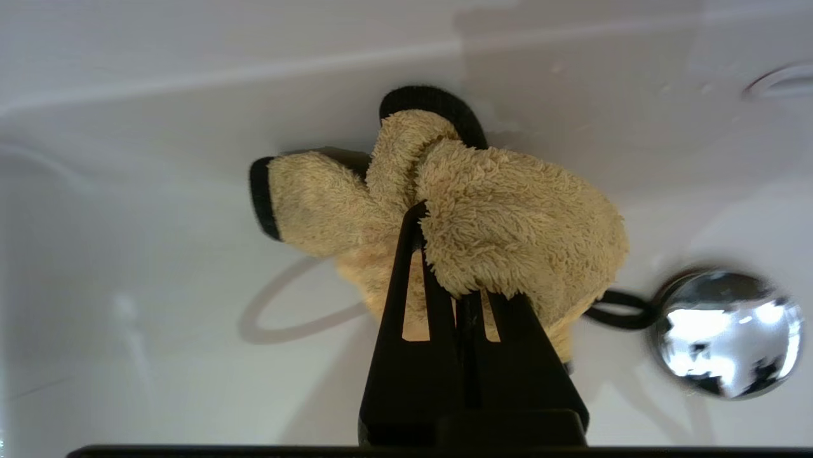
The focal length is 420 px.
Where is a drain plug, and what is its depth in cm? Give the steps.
Location: (727, 334)
Edges: (667, 373), (739, 271)
Size in the image = sqrt((739 - 667)^2 + (373 - 271)^2) = 125 px
Physical size: about 6.1 cm
Depth = focal length * physical size / size in the image = 420 * 6.1 / 125 = 20.5 cm
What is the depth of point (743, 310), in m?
0.198
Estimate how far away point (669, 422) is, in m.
0.211
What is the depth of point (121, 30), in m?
0.174
